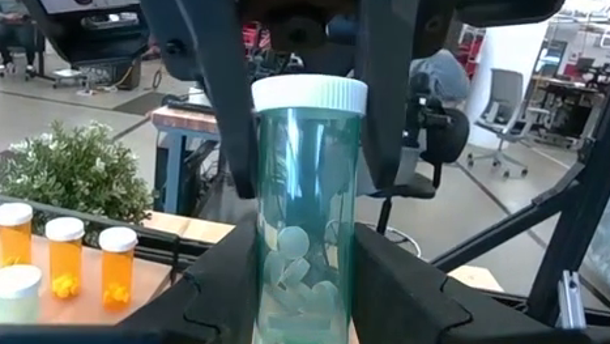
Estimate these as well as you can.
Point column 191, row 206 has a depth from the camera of 2229mm.
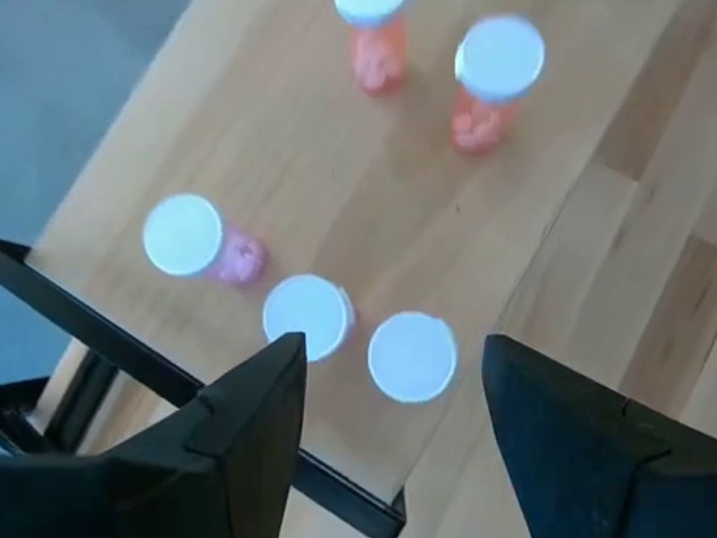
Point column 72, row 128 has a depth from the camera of 1342mm.
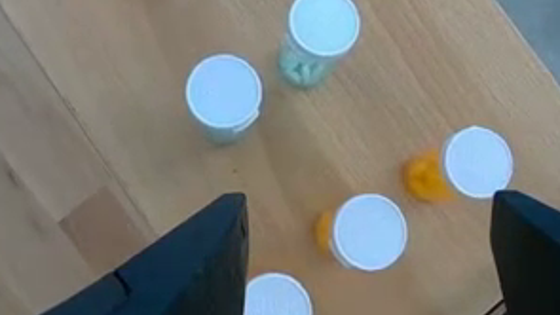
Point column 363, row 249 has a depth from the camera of 214mm.
